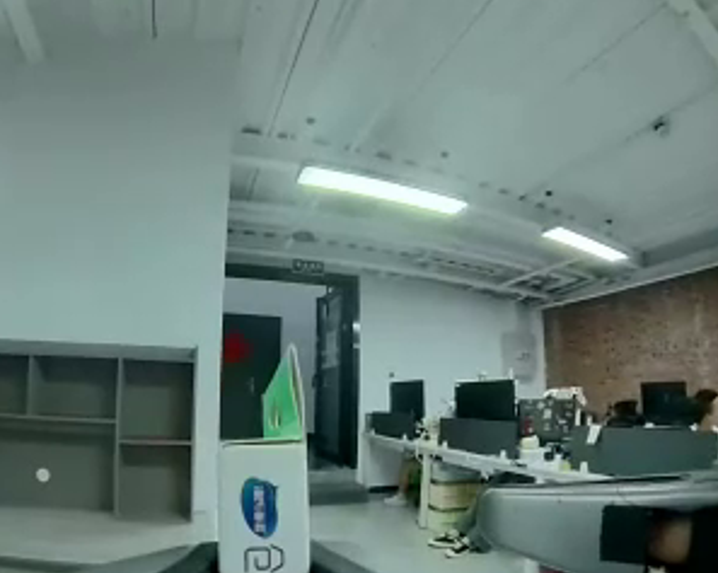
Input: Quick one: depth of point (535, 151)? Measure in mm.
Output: approximately 2702mm
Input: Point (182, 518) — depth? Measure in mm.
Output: approximately 933mm
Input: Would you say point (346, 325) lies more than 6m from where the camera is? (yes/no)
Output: no
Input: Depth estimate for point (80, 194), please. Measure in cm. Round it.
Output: approximately 112cm
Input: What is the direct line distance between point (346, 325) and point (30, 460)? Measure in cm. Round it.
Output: approximately 374cm
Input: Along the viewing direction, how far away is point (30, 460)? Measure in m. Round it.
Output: approximately 0.80m
